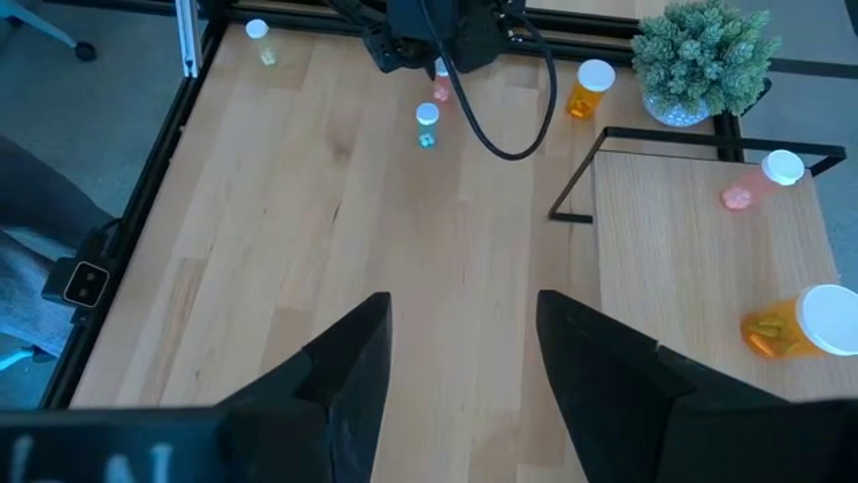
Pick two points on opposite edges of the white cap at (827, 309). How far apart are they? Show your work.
Real span ≈ 4.3 cm
Edges: (827, 285), (827, 350)
Apparent span = 350 - 285 = 65 px
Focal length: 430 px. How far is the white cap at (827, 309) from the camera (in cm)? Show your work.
Distance from the camera = focal length × real span / apparent span = 430 × 4.3 / 65 = 28.4 cm
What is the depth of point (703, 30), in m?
0.471
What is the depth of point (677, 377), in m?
0.063
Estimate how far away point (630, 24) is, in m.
0.623
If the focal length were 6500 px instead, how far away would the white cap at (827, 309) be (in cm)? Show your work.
Distance from the camera = focal length × real span / apparent span = 6500 × 4.3 / 65 = 430.0 cm
